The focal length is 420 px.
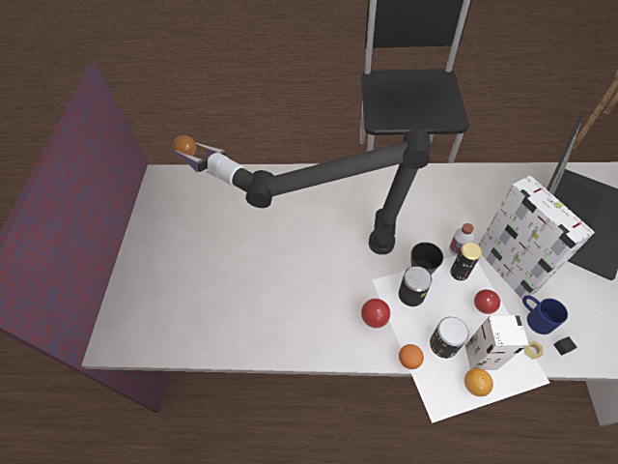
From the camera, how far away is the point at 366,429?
1553mm

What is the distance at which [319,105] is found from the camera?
2555mm

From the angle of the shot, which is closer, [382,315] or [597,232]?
[382,315]

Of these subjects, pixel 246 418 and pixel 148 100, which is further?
pixel 148 100

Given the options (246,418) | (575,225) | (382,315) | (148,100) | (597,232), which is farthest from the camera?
(148,100)

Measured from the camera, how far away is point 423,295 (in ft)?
3.62

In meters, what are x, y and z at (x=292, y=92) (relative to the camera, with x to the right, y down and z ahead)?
(-0.107, -0.886, 2.638)

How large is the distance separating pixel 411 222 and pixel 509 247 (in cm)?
30.3

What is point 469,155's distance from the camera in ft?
7.47

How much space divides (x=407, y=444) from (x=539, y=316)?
0.76m

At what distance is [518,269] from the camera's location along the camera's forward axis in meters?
1.12

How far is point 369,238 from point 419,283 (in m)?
0.23

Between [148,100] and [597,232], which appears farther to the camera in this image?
[148,100]

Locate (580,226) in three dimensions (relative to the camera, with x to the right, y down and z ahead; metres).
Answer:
(0.606, -0.012, 0.927)

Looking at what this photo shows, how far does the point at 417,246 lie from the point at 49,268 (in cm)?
95.1

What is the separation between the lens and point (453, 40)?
1.83 metres

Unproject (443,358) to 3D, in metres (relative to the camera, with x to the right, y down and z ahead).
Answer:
(0.349, 0.326, 1.076)

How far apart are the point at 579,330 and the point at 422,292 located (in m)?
0.44

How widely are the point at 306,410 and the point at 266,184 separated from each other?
1037 millimetres

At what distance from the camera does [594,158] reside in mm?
2224

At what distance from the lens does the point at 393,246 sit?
124.1 centimetres

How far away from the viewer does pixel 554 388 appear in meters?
1.60

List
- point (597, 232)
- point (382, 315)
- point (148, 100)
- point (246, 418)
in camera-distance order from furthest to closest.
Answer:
point (148, 100)
point (246, 418)
point (597, 232)
point (382, 315)
